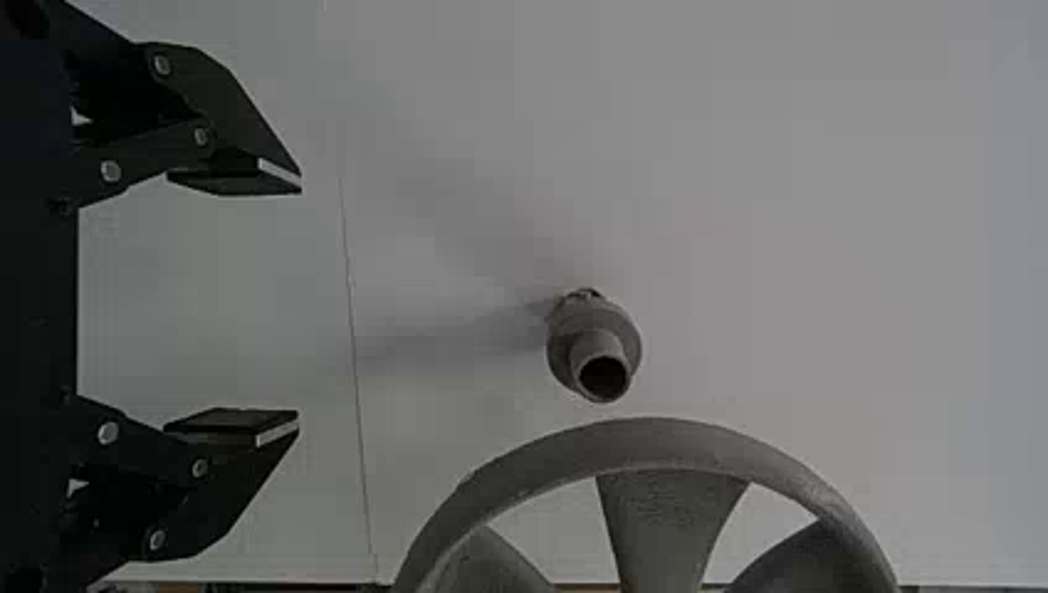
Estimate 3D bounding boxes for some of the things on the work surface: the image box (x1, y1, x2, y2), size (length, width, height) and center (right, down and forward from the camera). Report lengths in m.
- gray pipe fitting: [546, 289, 643, 403], [0.060, 0.058, 0.123], [0.045, 0.024, 0.391] m

